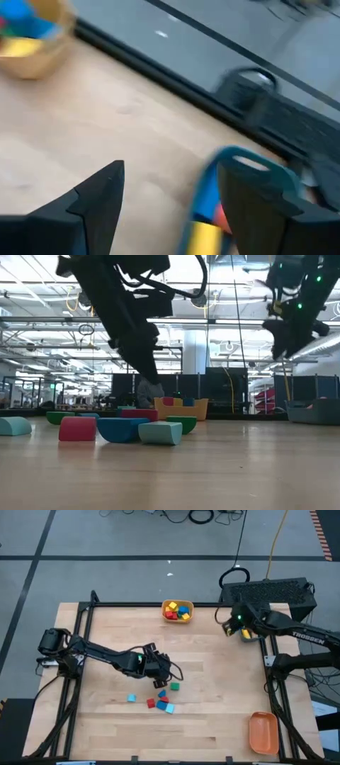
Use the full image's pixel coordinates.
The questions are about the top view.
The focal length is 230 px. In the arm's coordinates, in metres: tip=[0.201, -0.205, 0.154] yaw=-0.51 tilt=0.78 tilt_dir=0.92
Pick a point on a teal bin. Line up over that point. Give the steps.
Teal bin: pixel (286, 178)
Spot straight below the gripper: (136, 202)
Error right in the image ≈ 0.157 m
Error up in the image ≈ 0.021 m
Image right, in the arm's axes = (cos(yaw), sin(yaw)) = (cos(-0.51), sin(-0.51)) = (0.873, -0.488)
Image up, in the arm's axes = (-sin(yaw), cos(yaw)) = (0.488, 0.873)
Move = error right * image right + error up * image up = 0.157 * (0.873, -0.488) + 0.021 * (0.488, 0.873) = (0.147, -0.058) m
Target = tip + move = (0.201, -0.205) + (0.147, -0.058) = (0.348, -0.263) m
Distance to move = sqrt(0.147^2 + (-0.058)^2) = 0.158 m
Already lined up (within 0.02 m)? 0.158 >= 0.02, so no
